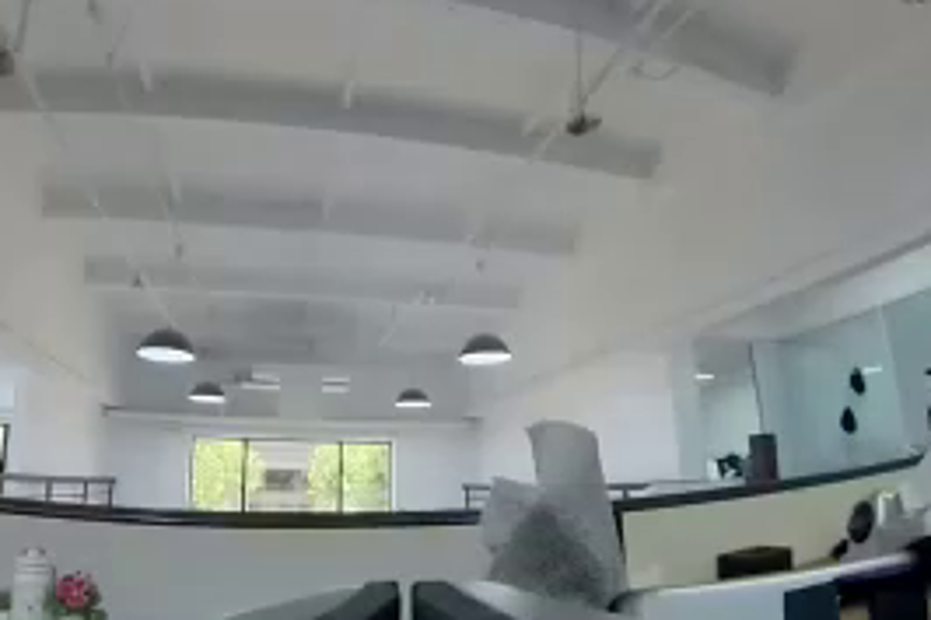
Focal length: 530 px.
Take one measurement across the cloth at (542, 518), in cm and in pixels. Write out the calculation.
Actual span ≈ 5.0 cm
Edges: (481, 527), (609, 510)
Apparent span = √((609 − 481)² + (527 − 510)²) = 129 px
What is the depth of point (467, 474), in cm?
611.6
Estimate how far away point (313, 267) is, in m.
5.894
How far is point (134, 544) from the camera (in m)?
1.042
